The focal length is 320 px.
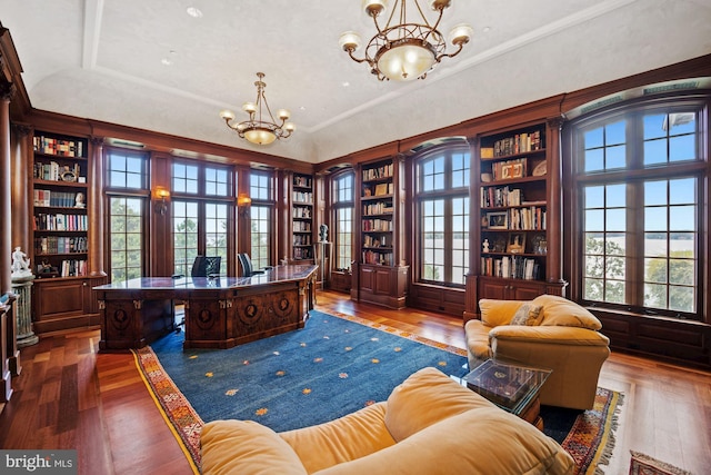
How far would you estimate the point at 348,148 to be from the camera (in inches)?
283

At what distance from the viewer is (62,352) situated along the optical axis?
398 cm

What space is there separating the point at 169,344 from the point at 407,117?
514 cm

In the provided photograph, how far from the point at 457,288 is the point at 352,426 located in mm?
4642

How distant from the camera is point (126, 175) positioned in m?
5.72

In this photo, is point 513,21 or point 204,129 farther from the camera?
point 204,129

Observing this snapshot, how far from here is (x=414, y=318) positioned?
5.48 meters

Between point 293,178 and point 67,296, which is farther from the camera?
point 293,178

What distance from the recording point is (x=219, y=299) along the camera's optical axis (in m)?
3.96

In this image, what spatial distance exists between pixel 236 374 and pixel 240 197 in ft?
14.6

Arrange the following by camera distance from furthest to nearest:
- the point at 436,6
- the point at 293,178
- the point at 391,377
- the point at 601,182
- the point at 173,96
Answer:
1. the point at 293,178
2. the point at 173,96
3. the point at 601,182
4. the point at 391,377
5. the point at 436,6

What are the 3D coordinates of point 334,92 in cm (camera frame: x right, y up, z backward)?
(-34, 242, -543)

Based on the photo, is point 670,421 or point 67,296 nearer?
point 670,421

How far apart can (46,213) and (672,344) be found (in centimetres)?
859

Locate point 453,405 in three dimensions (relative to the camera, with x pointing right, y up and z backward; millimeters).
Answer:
(386, -658, -1271)

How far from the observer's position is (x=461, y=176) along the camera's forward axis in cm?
584

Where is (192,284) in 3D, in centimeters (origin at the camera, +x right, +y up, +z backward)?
(-210, -60, -419)

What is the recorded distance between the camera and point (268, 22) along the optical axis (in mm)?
3578

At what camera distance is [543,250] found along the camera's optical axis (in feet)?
15.2

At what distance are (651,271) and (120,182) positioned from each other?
8.05 meters

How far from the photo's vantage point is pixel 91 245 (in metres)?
5.09

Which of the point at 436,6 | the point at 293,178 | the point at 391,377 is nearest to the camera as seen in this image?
the point at 436,6

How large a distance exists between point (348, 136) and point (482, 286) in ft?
13.5
